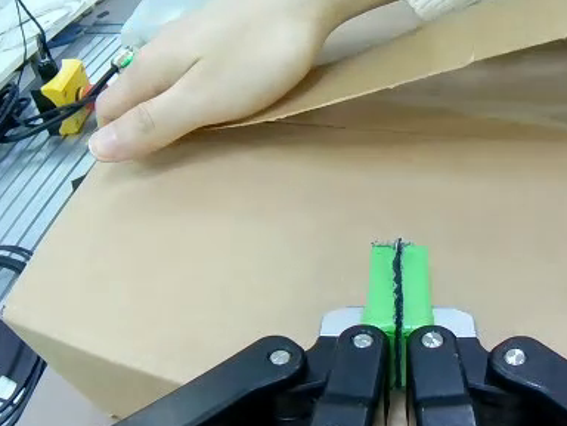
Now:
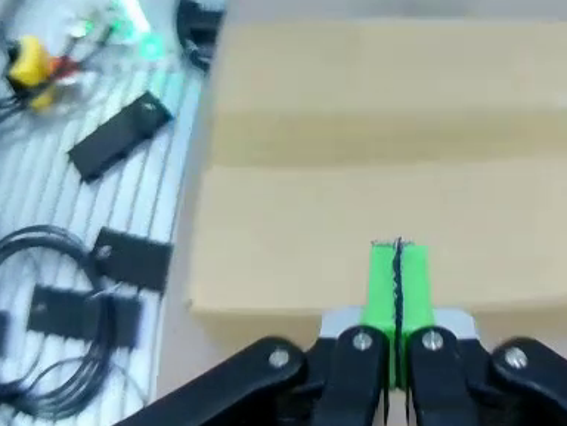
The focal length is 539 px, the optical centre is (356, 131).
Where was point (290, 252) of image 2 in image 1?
[139, 272]
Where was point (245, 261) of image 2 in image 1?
[79, 272]
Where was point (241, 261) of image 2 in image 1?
[75, 271]
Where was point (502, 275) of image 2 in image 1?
hidden
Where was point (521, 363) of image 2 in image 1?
on the gripper
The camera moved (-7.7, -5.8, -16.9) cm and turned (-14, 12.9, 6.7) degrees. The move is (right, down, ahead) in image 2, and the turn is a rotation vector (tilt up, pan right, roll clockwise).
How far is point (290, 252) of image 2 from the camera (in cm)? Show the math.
Same point in image 1: (139, 272)
Lens distortion: too large to triangulate
Estimated depth ≈ 34.6 cm
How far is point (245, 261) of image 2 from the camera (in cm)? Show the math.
Same point in image 1: (79, 272)
Lens distortion: too large to triangulate
Estimated depth ≈ 34.5 cm
